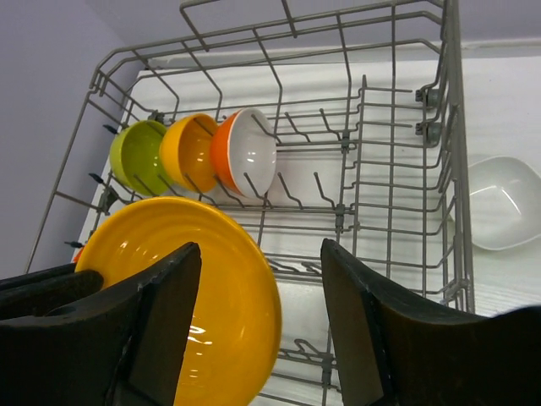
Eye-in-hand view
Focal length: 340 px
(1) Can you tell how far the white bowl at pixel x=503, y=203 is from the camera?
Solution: 39.5 cm
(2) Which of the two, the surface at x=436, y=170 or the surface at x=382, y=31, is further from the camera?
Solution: the surface at x=382, y=31
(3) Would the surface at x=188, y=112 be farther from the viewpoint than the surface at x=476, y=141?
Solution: yes
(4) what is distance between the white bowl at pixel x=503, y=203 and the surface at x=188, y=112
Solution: 49.8 cm
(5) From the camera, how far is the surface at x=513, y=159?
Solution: 38.0 cm
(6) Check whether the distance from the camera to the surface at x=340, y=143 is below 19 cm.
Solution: no
